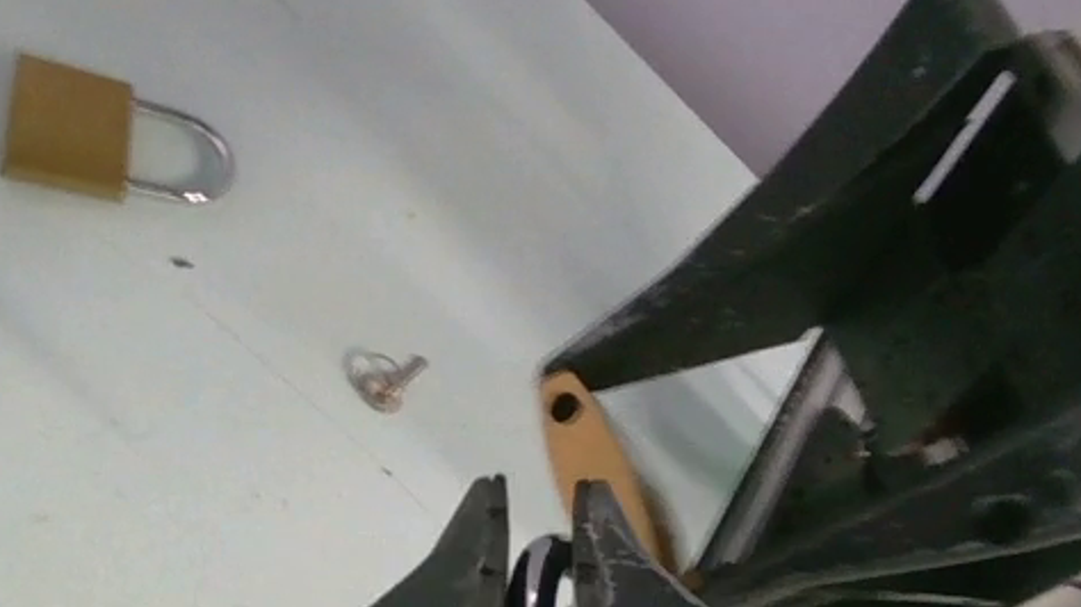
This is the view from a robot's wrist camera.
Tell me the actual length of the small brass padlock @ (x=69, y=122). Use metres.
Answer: It's 0.101 m long.
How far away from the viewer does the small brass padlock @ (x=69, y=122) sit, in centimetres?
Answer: Estimated at 43.4 cm.
